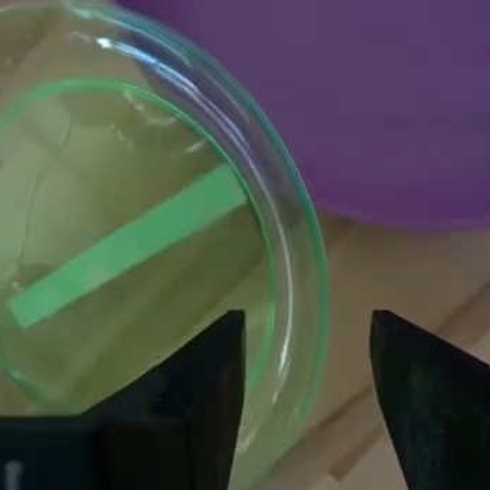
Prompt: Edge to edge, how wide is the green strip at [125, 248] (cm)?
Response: 1.4

